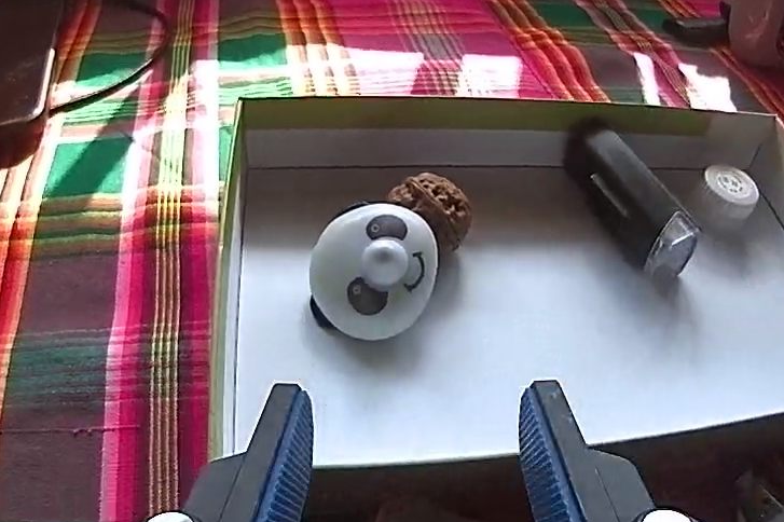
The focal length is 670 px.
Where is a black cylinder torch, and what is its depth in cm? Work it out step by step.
Pixel: (629, 200)
Edge pixels: (601, 222), (656, 176)
Apparent size = √((656 - 601)² + (222 - 176)²) = 72 px
True size ≈ 2.7 cm
Distance = focal length · true size / apparent size = 670 · 2.7 / 72 = 25.1 cm
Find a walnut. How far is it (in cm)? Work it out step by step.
Pixel: (427, 206)
Edge pixels: (407, 178), (466, 234)
Apparent size = √((466 - 407)² + (234 - 178)²) = 81 px
True size ≈ 2.8 cm
Distance = focal length · true size / apparent size = 670 · 2.8 / 81 = 23.2 cm
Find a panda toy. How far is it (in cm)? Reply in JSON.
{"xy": [374, 270], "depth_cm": 20.5}
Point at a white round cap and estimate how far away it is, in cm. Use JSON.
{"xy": [725, 193], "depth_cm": 25.5}
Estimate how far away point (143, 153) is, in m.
0.264
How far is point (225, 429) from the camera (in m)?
0.166
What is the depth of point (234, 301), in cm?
20.6
